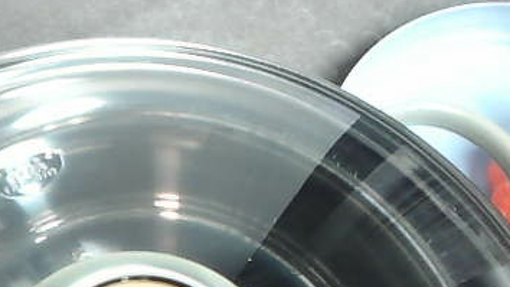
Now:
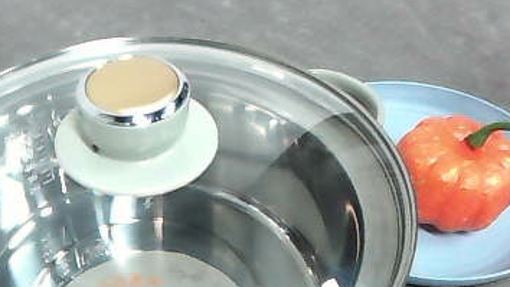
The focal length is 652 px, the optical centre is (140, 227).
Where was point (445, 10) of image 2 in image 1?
out of view
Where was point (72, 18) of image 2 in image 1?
out of view
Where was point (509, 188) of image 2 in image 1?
out of view
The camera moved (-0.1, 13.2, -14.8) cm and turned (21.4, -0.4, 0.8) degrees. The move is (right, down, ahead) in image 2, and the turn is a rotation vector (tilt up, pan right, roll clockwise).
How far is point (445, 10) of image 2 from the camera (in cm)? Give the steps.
Same point in image 1: out of view, so can't triangulate
Depth by eye: about 63.6 cm
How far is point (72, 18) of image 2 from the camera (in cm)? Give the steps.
Same point in image 1: out of view, so can't triangulate
Depth by eye: about 66.6 cm
